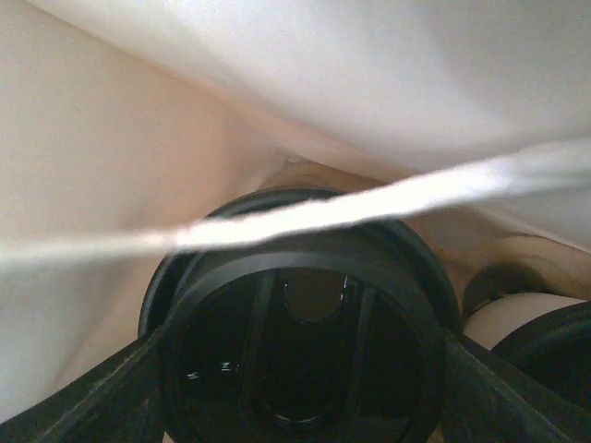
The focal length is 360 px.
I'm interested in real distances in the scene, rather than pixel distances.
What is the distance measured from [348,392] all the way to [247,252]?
4.2 centimetres

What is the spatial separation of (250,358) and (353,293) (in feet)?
0.095

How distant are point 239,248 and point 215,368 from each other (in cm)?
3.0

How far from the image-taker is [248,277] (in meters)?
0.085

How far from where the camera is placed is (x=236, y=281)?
8.2cm

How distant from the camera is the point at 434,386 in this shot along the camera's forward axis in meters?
0.084

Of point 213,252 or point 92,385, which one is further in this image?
point 213,252

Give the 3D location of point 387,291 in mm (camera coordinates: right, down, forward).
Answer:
(21, 15, 80)

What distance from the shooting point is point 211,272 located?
3.11 inches

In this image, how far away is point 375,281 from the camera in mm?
80

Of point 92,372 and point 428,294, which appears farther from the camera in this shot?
point 428,294

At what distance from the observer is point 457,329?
0.097 metres

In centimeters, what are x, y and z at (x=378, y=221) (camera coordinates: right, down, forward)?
(2.3, 0.0, 9.5)

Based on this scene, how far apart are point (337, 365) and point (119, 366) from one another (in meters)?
0.049

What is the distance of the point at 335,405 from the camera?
0.090 m

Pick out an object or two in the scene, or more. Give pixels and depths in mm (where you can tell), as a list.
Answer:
- takeout coffee cup (305,341): 90 mm
- bag (92,138)

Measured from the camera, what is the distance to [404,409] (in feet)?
0.285
